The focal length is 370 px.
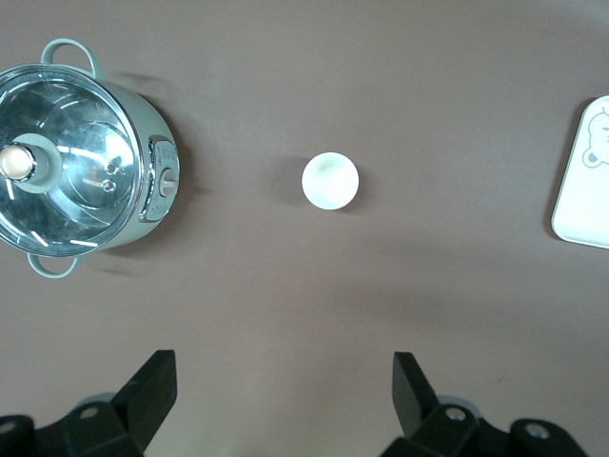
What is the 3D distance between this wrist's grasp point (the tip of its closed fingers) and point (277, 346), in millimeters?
481

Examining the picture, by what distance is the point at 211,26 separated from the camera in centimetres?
55.8

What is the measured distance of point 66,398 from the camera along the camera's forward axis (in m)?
0.66

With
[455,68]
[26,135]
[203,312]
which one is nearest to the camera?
[26,135]

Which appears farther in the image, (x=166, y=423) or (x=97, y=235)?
(x=166, y=423)

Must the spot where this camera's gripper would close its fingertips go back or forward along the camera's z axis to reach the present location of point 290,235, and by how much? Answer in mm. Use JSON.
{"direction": "forward", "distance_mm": 434}

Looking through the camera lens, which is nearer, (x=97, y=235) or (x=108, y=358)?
(x=97, y=235)

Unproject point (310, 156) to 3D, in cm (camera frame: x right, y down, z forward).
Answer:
(0.5, -11.9, 58.0)

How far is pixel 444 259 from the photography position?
0.59 m

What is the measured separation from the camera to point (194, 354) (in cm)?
63.5

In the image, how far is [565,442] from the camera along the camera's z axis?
0.310ft

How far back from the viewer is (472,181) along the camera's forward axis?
57.4 centimetres

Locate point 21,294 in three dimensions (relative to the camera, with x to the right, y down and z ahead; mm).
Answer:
(-495, 107, 632)

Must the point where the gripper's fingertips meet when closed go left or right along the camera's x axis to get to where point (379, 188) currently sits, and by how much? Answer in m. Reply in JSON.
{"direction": "right", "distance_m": 0.123}

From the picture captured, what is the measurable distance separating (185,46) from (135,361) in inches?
20.87

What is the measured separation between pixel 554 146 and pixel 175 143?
1.936 feet

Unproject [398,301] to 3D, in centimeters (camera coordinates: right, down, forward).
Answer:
(14.9, 11.3, 60.6)

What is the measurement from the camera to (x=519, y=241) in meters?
0.58

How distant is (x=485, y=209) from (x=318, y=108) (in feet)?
1.01

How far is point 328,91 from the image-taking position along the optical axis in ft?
1.85

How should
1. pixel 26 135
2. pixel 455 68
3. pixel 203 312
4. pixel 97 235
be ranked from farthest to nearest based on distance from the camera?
pixel 203 312, pixel 455 68, pixel 97 235, pixel 26 135

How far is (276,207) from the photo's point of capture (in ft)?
1.95

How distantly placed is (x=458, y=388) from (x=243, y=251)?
0.43 m

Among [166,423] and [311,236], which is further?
[166,423]

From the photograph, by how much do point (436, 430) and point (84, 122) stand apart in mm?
608

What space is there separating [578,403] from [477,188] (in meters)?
0.41

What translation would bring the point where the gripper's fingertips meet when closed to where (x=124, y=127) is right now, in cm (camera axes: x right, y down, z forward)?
(-21.9, -19.4, 29.4)
